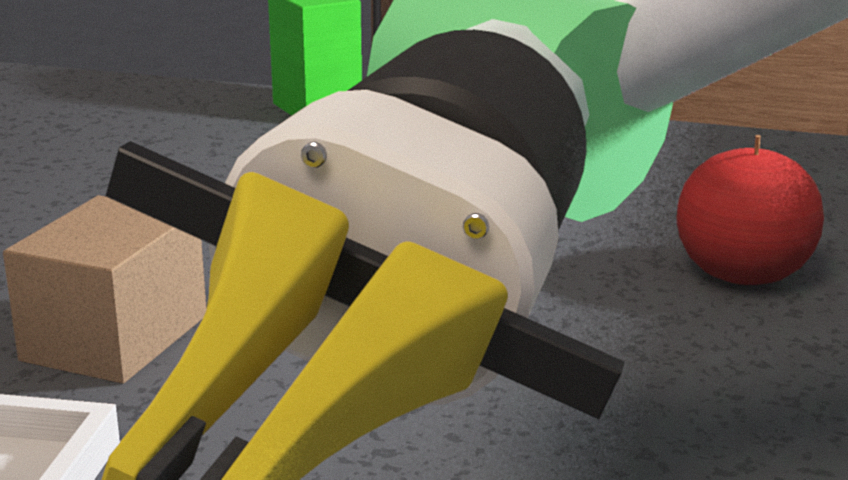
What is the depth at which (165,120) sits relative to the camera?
0.95 meters

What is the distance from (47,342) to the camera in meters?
0.60

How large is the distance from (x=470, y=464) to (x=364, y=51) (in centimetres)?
345.6

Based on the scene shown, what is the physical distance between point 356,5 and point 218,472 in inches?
30.48

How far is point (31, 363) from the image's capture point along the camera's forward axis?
1.994ft

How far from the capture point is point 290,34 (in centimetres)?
92.8

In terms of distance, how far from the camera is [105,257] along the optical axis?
0.58 metres

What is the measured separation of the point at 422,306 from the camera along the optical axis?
22.2 centimetres

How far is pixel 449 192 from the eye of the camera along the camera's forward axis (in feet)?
0.79

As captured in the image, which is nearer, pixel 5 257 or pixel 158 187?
pixel 158 187

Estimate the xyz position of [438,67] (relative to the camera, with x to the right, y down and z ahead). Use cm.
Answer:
(0.3, -3.9, 28.8)

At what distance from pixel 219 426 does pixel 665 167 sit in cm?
41.2

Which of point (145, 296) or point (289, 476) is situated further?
point (145, 296)

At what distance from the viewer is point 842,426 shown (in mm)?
559

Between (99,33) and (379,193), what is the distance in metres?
4.06

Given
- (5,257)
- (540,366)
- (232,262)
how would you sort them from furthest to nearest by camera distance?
(5,257) > (540,366) > (232,262)

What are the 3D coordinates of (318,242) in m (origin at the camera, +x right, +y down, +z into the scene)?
(-0.019, 0.000, 0.229)

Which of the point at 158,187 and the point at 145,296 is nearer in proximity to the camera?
the point at 158,187

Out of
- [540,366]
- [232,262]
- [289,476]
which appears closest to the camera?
[289,476]

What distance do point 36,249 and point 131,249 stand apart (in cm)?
4.4

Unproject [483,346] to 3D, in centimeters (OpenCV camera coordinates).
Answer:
(1.1, 2.0, 24.1)

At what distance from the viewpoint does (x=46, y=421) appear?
53.8 centimetres

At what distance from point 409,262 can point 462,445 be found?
1.058 feet
